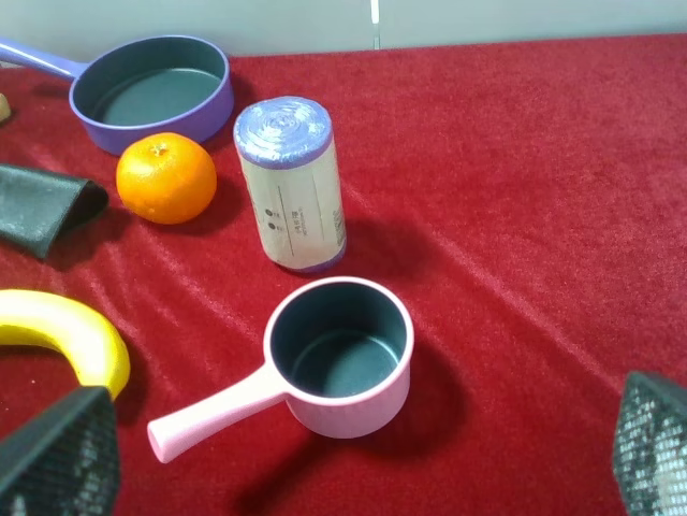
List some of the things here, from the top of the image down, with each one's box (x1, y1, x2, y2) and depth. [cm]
1. purple frying pan: [0, 35, 234, 156]; 63.7 cm
2. plastic bag roll: [234, 97, 347, 272]; 39.2 cm
3. orange fruit: [116, 132, 217, 225]; 48.2 cm
4. black leather case: [0, 163, 108, 260]; 49.5 cm
5. pink saucepan: [148, 276, 414, 462]; 42.6 cm
6. yellow banana: [0, 289, 130, 400]; 40.7 cm

